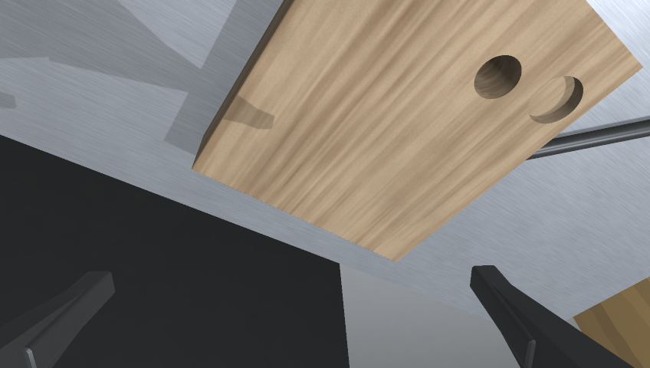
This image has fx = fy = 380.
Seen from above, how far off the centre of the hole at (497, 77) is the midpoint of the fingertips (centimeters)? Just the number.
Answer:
10
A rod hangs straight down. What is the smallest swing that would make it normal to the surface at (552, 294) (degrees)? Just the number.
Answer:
0
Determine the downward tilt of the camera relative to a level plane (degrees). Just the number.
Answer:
50
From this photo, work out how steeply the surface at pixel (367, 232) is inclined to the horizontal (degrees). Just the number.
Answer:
0
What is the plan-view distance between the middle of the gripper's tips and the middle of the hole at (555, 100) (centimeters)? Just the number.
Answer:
13
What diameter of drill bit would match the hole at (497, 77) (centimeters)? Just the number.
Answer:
2
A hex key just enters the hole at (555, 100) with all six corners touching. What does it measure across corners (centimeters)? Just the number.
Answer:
3
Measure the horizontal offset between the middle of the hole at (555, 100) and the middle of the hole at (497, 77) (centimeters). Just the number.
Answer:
4
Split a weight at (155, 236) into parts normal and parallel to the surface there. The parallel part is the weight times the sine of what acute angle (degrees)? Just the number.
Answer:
90
